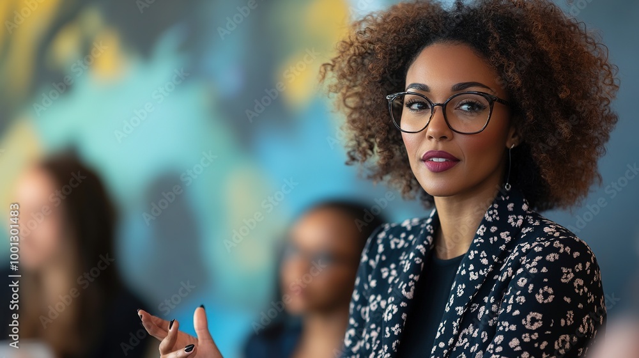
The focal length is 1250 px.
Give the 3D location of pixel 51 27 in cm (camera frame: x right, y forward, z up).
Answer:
(-107, 499, 61)

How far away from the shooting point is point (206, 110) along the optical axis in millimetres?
4957

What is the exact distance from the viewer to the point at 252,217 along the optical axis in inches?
193

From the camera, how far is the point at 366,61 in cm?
354

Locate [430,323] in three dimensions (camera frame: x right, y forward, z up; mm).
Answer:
(263, 2959, -342)

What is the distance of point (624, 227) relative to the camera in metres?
3.91

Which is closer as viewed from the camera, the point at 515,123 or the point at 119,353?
the point at 515,123

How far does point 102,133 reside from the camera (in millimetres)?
5035

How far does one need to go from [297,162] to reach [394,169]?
120 cm

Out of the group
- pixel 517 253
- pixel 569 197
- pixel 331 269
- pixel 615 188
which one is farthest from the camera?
pixel 331 269

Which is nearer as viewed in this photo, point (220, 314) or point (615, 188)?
point (615, 188)

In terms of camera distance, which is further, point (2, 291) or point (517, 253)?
point (2, 291)

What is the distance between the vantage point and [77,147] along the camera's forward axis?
504cm

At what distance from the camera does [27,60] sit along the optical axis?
5.01m

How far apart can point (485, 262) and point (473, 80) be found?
417mm

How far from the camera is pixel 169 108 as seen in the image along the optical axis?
499cm

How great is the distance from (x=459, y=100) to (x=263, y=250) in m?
2.21

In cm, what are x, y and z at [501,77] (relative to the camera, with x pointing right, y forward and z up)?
(42, 289, 24)

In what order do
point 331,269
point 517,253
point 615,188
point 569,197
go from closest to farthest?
point 517,253 < point 569,197 < point 615,188 < point 331,269

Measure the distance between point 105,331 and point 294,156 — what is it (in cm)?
104

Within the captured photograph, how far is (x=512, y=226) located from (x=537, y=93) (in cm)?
34

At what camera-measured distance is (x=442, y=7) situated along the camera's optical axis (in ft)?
10.9

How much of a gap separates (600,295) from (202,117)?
2.61 metres
